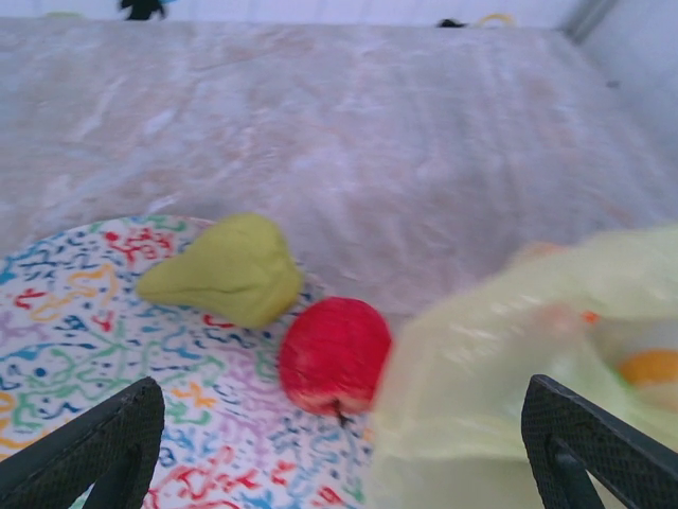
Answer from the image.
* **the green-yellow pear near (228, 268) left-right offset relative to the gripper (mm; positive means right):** -58
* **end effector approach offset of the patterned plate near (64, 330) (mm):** 115
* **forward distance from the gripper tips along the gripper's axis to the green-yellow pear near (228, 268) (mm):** 116
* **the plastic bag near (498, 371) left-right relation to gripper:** right
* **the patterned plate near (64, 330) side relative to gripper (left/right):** left
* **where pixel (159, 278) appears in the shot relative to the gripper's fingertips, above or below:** above
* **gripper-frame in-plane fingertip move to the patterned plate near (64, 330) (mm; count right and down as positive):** [-155, 69]
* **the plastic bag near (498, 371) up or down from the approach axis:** down
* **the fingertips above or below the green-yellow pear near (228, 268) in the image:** below
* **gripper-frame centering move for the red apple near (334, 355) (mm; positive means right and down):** [-4, 68]
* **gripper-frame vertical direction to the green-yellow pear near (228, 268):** down
